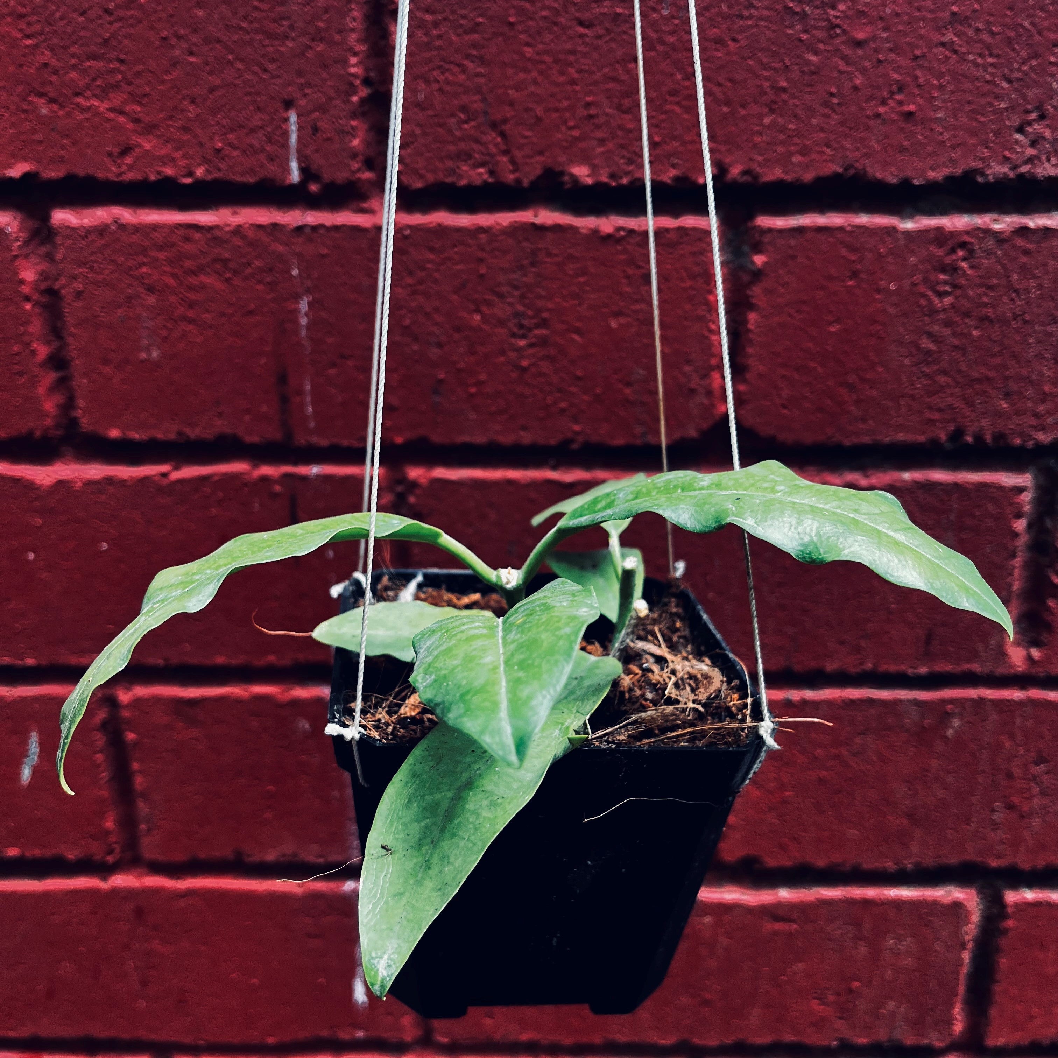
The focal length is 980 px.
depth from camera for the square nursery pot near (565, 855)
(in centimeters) 26.4 cm
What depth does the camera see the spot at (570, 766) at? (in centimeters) 24.8 cm
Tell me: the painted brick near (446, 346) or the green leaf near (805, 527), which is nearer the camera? the green leaf
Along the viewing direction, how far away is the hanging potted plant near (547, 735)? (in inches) 9.4 in
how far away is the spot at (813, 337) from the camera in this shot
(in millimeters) 382 mm
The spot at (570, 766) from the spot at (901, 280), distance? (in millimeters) 240 mm
